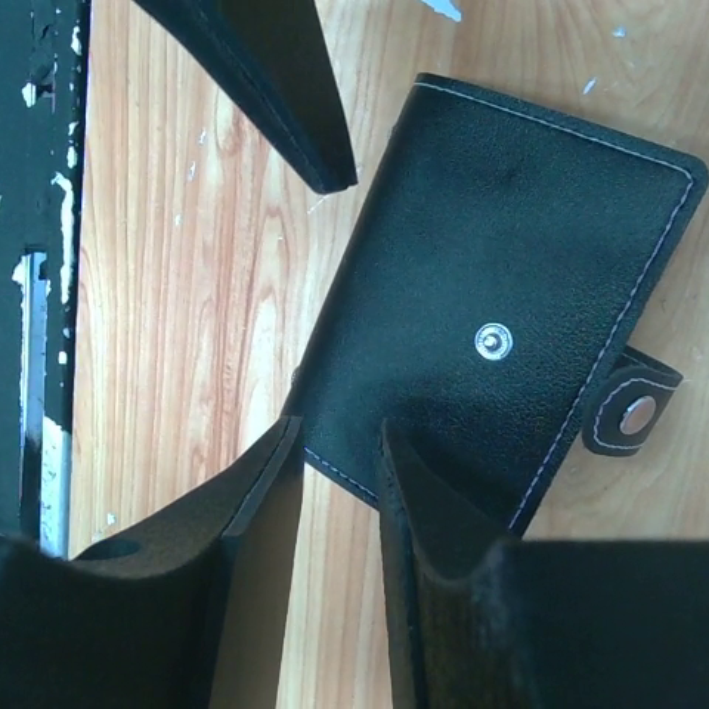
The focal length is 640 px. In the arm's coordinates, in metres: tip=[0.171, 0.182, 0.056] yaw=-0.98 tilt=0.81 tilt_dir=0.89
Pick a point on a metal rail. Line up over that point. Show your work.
Metal rail: at (33, 355)
Going straight down, the gripper lands at: (358, 418)
Error right in the image ≈ -0.135 m
Error up in the image ≈ 0.009 m
Image right, in the arm's axes = (cos(yaw), sin(yaw)) = (cos(-0.98), sin(-0.98)) = (0.557, -0.830)
Image up, in the arm's axes = (-sin(yaw), cos(yaw)) = (0.830, 0.557)
Move = error right * image right + error up * image up = -0.135 * (0.557, -0.830) + 0.009 * (0.830, 0.557) = (-0.068, 0.117) m
Target = tip + move = (0.171, 0.182) + (-0.068, 0.117) = (0.103, 0.299) m
Distance to move = sqrt((-0.068)^2 + 0.117^2) = 0.135 m
Lined up before the move (within 0.02 m)? 0.135 >= 0.02, so no
